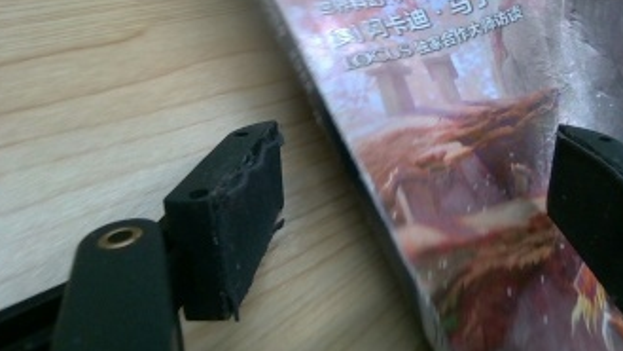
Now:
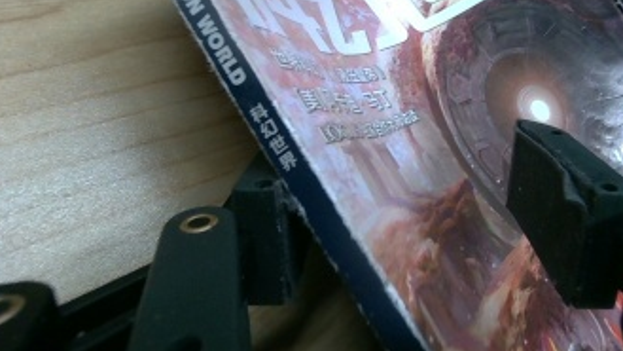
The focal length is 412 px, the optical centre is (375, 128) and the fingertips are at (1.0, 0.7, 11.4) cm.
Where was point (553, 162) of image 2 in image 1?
[611, 171]
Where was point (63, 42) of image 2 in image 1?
[147, 61]
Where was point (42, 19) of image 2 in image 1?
[130, 42]
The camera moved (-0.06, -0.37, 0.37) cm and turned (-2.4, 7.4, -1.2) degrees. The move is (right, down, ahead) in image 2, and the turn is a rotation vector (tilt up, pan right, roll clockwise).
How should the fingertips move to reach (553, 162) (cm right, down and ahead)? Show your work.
Match in image 1: (611, 171)
Lens distortion: small
With the camera's turn undone = (611, 171) rotated by (2.4, -7.4, 1.2) degrees = (543, 156)
Parallax in x = 543 - 553 = -10 px
Pixels from centre = 543 - 375 = 168 px
Depth = (focal length · move right - pixels from centre · move ahead) / parallax = (412 · (-0.06) - 168 · 0.37) / (-10) = (-24.72 - 62.16) / (-10) = -86.88 / (-10) = 8.7 cm
Right of the camera = (x - centre x) · depth / focal length = (553 - 375) · 8.7 / 412 = 3.8 cm
Down from the camera = (y - centre y) · depth / focal length = (162 - 128) · 8.7 / 412 = 0.7 cm
Offset = (right, down, depth) - fingertips = (3.8, 0.7, 8.7) - (1.0, 0.7, 11.4) = (2.8, 0.0, -2.7) cm
Is that point where the fingertips would close? maybe
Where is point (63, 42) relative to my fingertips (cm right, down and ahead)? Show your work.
Match in image 1: (147, 61)
Lens distortion: small
With the camera's turn undone = (147, 61) rotated by (2.4, -7.4, 1.2) degrees = (71, 31)
Parallax in y = 31 - 42 = -11 px
Pixels from centre = 31 - 128 = -97 px
Depth = (focal length · move down - pixels from centre · move ahead) / parallax = (412 · (-0.37) - (-97) · 0.37) / (-11) = (-152.44 - (-35.89)) / (-11) = -116.55 / (-11) = 10.6 cm
Right of the camera = (x - centre x) · depth / focal length = (63 - 375) · 10.6 / 412 = -8.0 cm
Down from the camera = (y - centre y) · depth / focal length = (42 - 128) · 10.6 / 412 = -2.2 cm
Offset = (right, down, depth) - fingertips = (-8.0, -2.2, 10.6) - (1.0, 0.7, 11.4) = (-9.0, -2.9, -0.8) cm
Is that point where the fingertips would close? no
